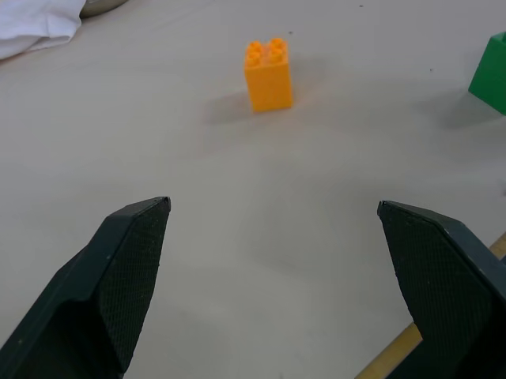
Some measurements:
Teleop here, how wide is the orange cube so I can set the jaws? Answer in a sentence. The orange cube is approximately 33 mm in width.
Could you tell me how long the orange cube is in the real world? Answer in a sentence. At its longest, the orange cube measures roughly 51 mm.
